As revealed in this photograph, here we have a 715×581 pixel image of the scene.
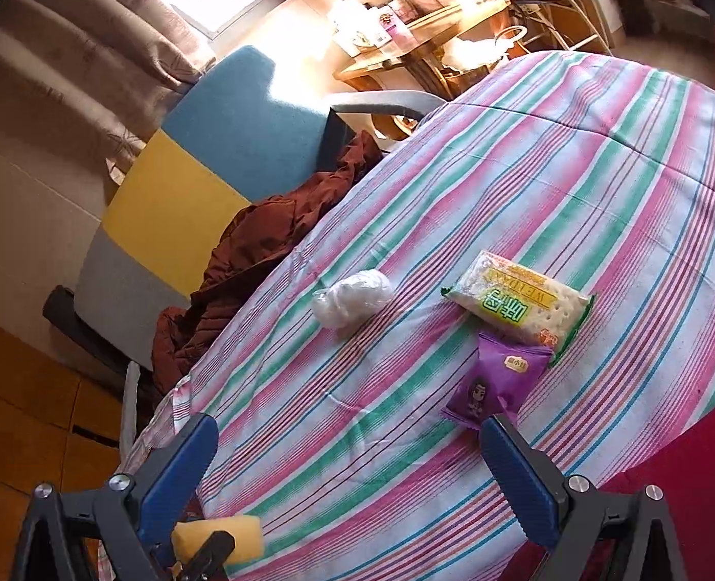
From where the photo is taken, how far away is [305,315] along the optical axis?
0.355 m

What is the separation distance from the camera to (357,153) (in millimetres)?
553

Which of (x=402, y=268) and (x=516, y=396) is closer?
(x=516, y=396)

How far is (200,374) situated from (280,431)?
0.773 ft

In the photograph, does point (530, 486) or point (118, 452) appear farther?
point (118, 452)

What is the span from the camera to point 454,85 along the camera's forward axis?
74.4 centimetres

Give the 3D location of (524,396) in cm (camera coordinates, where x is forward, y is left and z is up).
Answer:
(15.5, -9.7, -5.8)

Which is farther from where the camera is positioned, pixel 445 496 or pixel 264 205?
pixel 264 205

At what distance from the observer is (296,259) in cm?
42.8

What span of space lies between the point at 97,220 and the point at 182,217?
512mm

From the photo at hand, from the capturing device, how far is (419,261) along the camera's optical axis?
0.938ft

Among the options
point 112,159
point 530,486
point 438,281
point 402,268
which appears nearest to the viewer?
point 530,486

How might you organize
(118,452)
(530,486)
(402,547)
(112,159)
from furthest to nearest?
1. (118,452)
2. (112,159)
3. (402,547)
4. (530,486)

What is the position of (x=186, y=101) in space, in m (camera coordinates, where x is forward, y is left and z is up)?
(0.726, 0.505, 0.593)

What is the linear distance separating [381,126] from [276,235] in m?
0.901

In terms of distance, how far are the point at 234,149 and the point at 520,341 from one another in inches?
35.09

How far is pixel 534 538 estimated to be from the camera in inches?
2.15

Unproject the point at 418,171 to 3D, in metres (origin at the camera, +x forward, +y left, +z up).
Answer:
(0.364, -0.075, 0.147)

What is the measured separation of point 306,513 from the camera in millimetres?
215

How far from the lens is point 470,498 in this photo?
0.503 feet

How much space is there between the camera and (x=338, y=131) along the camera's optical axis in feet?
2.832

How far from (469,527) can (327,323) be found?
208 millimetres

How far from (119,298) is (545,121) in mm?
1204
